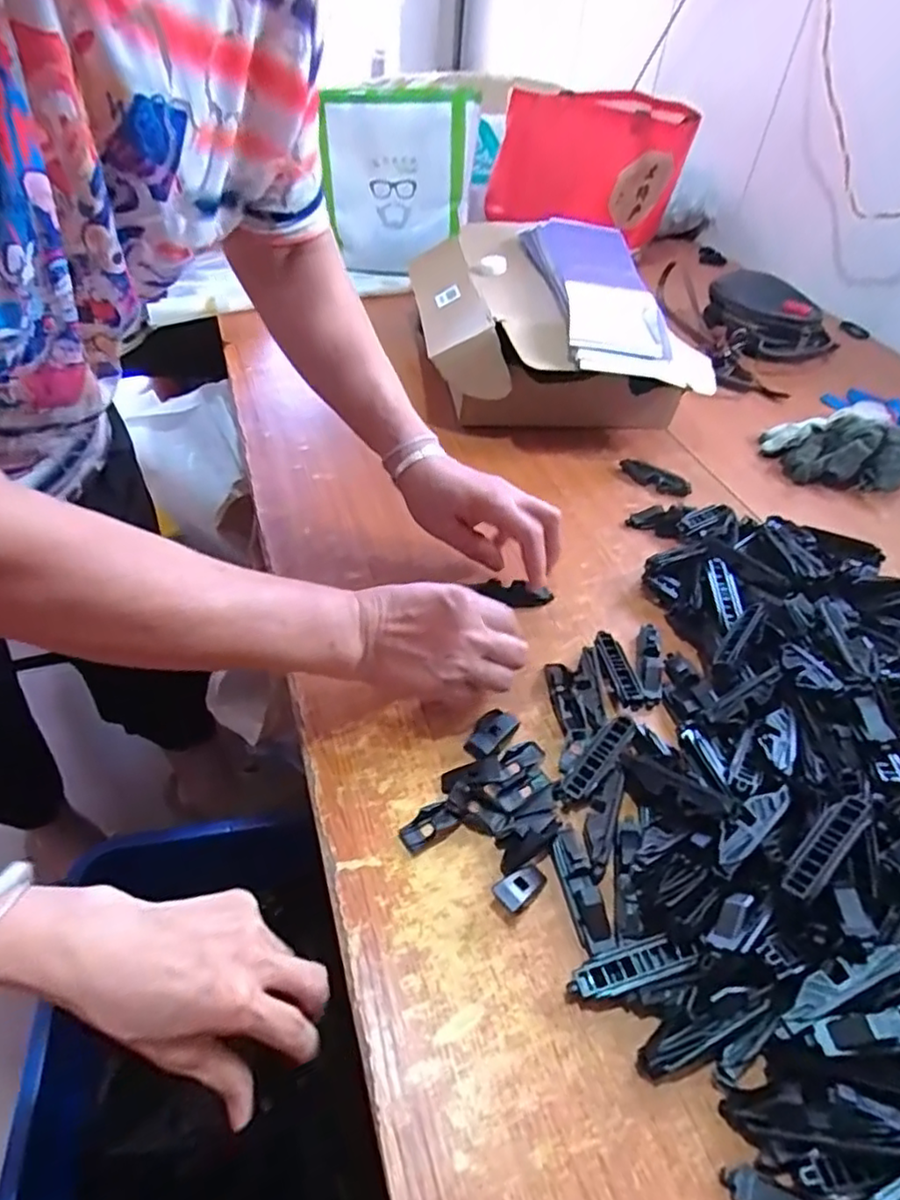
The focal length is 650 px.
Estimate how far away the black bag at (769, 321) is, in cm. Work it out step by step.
Opposite edges: (712, 281), (821, 356)
Actual size ~ 19.7 cm
Size in the image = sqrt((821 - 712)**2 + (356 - 281)**2) = 132 px
Distance = focal length * actual size / size in the image = 650 * 19.7 / 132 = 97.0 cm
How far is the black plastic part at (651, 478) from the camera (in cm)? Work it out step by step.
Opposite edges: (619, 465), (691, 492)
Actual size ~ 8.5 cm
Size in the image = sqrt((691 - 619)**2 + (492 - 465)**2) = 77 px
Distance = focal length * actual size / size in the image = 650 * 8.5 / 77 = 71.8 cm
